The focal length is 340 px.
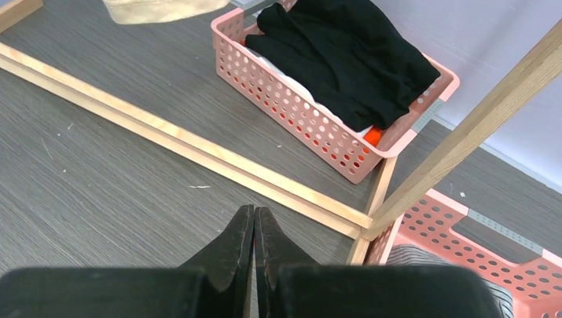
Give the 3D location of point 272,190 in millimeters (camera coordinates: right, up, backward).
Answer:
(-11, -38, -405)

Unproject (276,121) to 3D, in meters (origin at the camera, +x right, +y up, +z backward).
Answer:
(-0.007, 0.053, -0.485)

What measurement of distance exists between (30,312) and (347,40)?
53.0 centimetres

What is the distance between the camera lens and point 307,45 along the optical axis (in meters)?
0.506

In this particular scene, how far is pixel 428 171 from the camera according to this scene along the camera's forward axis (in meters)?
0.281

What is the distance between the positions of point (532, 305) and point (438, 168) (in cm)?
26.1

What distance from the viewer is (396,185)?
1.544ft

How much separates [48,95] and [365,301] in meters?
0.526

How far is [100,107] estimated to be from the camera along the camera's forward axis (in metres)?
0.418

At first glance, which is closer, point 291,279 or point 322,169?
point 291,279

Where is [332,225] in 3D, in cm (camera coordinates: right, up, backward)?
(6.1, -7.9, -40.3)

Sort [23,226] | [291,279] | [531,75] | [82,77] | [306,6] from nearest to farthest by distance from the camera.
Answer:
[291,279] → [531,75] → [23,226] → [82,77] → [306,6]

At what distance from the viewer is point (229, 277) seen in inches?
2.78

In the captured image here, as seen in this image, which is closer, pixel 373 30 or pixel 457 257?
pixel 457 257

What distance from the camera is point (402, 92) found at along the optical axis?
0.474 meters

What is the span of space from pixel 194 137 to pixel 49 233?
7.30 inches

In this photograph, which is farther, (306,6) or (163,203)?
(306,6)

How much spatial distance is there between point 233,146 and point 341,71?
180mm

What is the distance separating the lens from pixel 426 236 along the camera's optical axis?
407 mm

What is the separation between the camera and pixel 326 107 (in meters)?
0.437

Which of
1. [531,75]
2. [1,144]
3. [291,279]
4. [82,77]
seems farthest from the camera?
[82,77]

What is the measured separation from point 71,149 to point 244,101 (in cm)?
23.7

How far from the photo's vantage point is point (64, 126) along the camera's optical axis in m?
0.418
